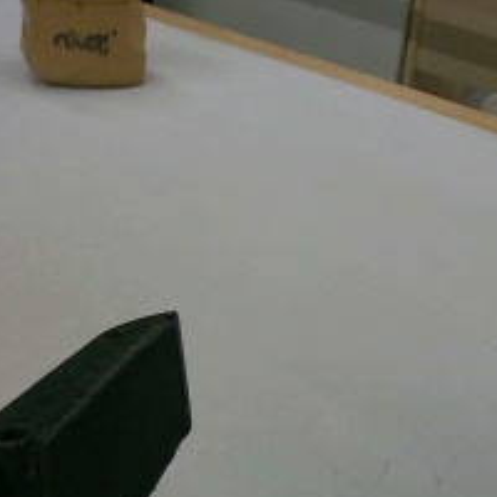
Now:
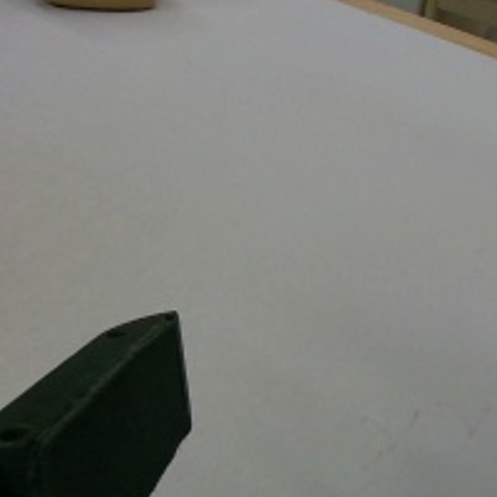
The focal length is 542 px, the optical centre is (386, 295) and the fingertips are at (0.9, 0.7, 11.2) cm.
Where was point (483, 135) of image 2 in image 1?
[452, 196]
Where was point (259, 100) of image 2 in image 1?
[241, 168]
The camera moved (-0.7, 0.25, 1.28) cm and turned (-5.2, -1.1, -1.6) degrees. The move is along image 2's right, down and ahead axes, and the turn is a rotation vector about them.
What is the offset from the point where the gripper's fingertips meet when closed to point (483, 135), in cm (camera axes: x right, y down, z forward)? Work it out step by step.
In image 1: (452, 196)
Lens distortion: small
Corrected for the turn = (452, 196) rotated by (5.2, 1.1, 1.6) degrees = (468, 146)
Disparity in x = 468 - 483 = -15 px
Pixels from centre = 468 - 386 = 82 px
Depth = (focal length * move right - pixels from centre * move ahead) / disparity = (542 * (-0.7) - 82 * 1.28) / (-15) = (-379.4 - 104.96) / (-15) = -484.36 / (-15) = 32.3 cm
Right of the camera = (x - centre x) * depth / focal length = (483 - 386) * 32.3 / 542 = 5.8 cm
Down from the camera = (y - centre y) * depth / focal length = (135 - 295) * 32.3 / 542 = -9.5 cm
From the fingertips = (right, down, depth) - fingertips = (5.8, -9.5, 32.3) - (0.9, 0.7, 11.2) = (4.9, -10.2, 21.1) cm
If I closed now, would that point be between the fingertips? no
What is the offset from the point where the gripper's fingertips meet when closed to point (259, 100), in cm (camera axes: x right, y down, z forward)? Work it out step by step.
In image 1: (241, 168)
Lens distortion: small
Corrected for the turn = (241, 168) rotated by (5.2, 1.1, 1.6) degrees = (253, 112)
Disparity in y = 112 - 100 = 12 px
Pixels from centre = 112 - 295 = -183 px
Depth = (focal length * move down - pixels from centre * move ahead) / disparity = (542 * 0.25 - (-183) * 1.28) / 12 = (135.5 - (-234.24)) / 12 = 369.74 / 12 = 30.8 cm
Right of the camera = (x - centre x) * depth / focal length = (259 - 386) * 30.8 / 542 = -7.2 cm
Down from the camera = (y - centre y) * depth / focal length = (100 - 295) * 30.8 / 542 = -11.1 cm
From the fingertips = (right, down, depth) - fingertips = (-7.2, -11.1, 30.8) - (0.9, 0.7, 11.2) = (-8.1, -11.8, 19.6) cm
If I closed now, would that point be between the fingertips? no
